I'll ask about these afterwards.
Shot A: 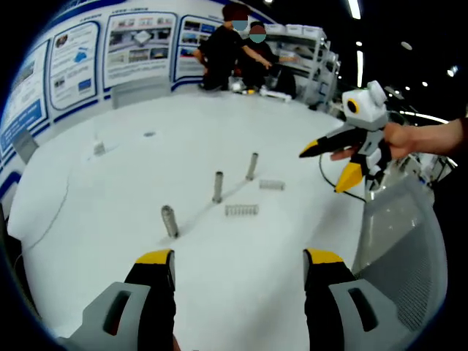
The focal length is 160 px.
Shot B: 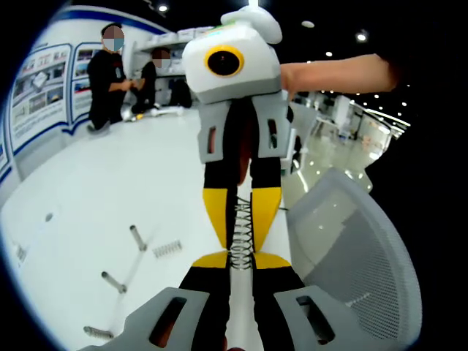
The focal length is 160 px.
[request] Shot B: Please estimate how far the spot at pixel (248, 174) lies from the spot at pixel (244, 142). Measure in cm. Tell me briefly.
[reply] About 34.7cm, straight-line.
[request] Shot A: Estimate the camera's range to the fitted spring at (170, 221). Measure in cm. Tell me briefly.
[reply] Depth: 17.0cm.
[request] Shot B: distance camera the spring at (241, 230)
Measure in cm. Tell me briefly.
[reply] Its depth is about 11.2cm.
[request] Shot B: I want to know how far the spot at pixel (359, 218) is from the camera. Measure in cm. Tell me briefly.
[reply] Its depth is about 19.6cm.
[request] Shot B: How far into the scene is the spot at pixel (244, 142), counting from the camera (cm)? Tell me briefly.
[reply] About 13.4cm.
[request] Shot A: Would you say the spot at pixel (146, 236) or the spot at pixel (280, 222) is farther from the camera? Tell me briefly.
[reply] I think the spot at pixel (280, 222).
